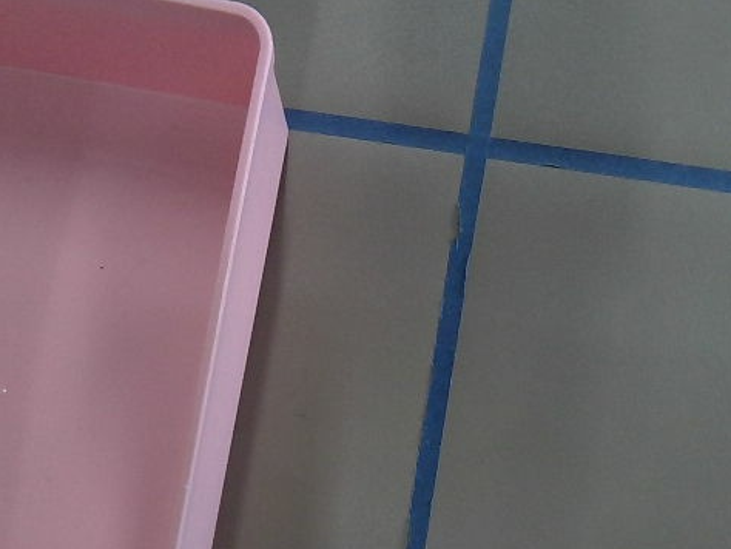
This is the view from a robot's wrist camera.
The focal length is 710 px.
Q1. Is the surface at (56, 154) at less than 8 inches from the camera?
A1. No.

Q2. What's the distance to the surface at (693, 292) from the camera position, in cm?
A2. 33.4 centimeters.

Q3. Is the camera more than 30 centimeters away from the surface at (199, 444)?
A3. No.

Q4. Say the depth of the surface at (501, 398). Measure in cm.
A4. 33.5 centimeters.

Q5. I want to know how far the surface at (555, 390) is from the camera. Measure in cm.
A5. 33.4 centimeters.

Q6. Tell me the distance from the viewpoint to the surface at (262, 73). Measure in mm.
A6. 239 millimeters.

